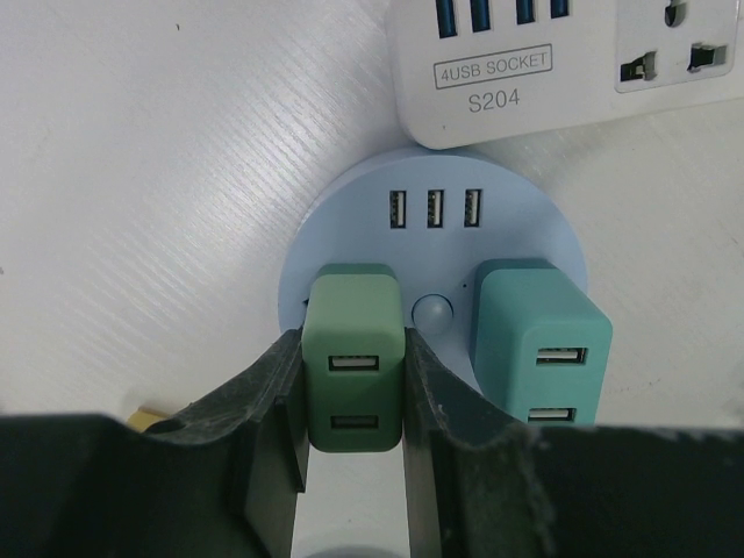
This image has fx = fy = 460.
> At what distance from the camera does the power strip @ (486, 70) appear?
Approximately 13 cm.
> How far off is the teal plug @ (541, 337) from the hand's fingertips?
Approximately 6 cm.
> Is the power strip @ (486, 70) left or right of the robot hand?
Right.
